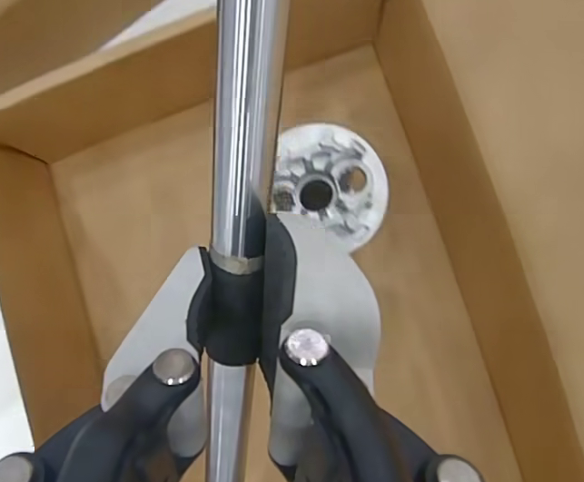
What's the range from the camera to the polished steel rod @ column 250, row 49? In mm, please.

The polished steel rod @ column 250, row 49 sits about 95 millimetres away.

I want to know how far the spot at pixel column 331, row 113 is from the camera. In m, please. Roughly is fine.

Roughly 0.24 metres from the viewpoint.

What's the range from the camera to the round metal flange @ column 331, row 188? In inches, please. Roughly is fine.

Roughly 7 inches from the viewpoint.

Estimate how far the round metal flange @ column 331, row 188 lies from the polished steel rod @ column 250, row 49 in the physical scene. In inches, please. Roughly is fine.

I get 4 inches.

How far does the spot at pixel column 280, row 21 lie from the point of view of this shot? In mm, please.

95 millimetres, roughly.

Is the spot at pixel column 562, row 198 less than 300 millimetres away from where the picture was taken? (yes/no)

yes

